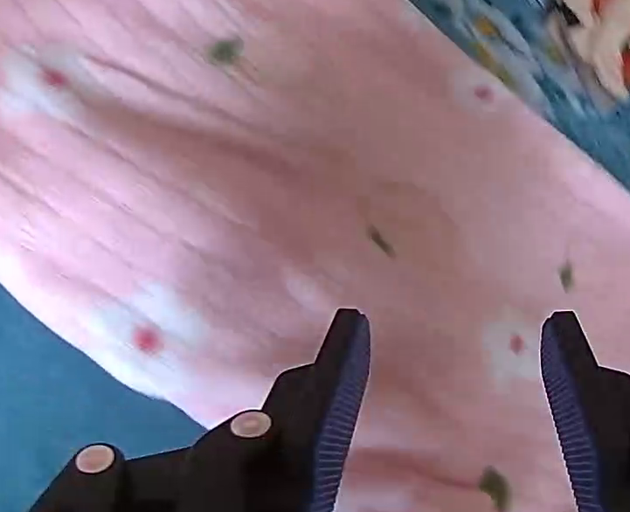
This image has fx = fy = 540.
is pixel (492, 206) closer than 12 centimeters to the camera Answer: No.
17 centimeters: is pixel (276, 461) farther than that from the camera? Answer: No.
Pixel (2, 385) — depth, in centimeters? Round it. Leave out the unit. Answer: 15
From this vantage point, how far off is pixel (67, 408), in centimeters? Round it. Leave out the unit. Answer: 16
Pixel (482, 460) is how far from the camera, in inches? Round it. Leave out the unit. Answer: 7
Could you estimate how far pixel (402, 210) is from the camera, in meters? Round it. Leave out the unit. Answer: 0.22
